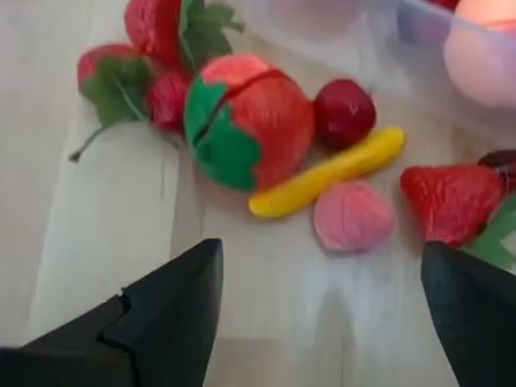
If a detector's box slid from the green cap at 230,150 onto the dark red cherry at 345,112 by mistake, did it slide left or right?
Right
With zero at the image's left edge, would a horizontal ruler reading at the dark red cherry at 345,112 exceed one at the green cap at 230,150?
Yes
